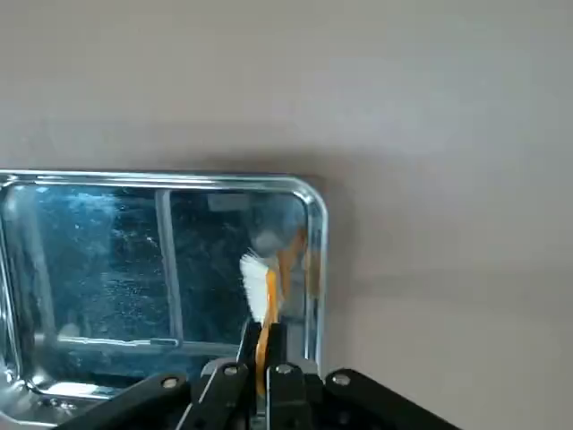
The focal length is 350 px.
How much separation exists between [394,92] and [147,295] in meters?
0.231

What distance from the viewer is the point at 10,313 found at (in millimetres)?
277

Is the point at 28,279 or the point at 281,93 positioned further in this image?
the point at 28,279

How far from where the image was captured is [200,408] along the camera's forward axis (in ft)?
0.275

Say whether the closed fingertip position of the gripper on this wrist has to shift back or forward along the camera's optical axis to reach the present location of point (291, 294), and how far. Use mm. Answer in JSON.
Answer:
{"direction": "forward", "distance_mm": 94}

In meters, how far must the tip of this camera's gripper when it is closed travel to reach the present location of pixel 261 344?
0.029

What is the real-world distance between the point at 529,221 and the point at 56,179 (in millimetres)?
331

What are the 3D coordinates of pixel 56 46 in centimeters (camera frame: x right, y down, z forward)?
(-16.1, -11.9, 24.0)

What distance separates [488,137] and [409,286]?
0.367 feet

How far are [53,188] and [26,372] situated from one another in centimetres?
16.1

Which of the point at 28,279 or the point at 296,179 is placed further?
the point at 28,279

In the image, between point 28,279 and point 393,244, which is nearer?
point 393,244

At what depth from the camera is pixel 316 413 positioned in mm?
92

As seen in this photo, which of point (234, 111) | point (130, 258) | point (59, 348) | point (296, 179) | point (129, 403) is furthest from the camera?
point (59, 348)

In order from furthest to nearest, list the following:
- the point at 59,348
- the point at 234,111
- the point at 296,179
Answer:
the point at 59,348, the point at 234,111, the point at 296,179

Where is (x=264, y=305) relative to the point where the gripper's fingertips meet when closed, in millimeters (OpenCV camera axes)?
(-4, -7, 33)

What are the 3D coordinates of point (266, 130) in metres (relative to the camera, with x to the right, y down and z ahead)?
(-0.015, -0.059, 0.236)

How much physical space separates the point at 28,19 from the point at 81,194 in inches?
4.89

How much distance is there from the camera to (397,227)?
0.785 ft

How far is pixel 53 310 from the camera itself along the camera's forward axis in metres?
0.280

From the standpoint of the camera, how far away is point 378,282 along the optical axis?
0.248m

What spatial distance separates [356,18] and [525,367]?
0.880 ft

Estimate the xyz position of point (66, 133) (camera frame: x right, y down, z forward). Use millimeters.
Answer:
(-162, -61, 251)

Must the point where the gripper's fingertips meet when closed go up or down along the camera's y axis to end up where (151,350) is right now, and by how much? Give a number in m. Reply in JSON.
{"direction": "down", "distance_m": 0.053}

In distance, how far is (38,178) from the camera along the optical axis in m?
0.251

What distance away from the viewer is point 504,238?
0.233 m

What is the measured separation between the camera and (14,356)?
0.932ft
